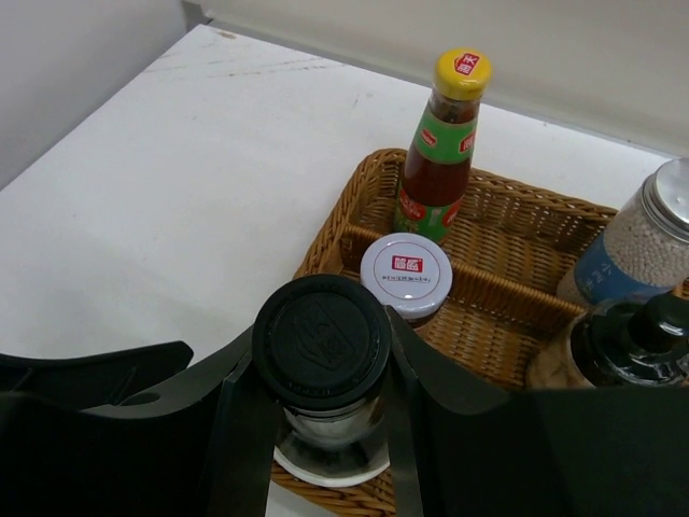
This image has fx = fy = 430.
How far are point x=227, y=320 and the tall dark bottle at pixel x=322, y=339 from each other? 0.296 m
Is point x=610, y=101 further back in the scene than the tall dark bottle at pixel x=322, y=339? yes
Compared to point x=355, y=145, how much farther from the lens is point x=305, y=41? 0.131 m
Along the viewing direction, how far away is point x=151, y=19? 0.638 m
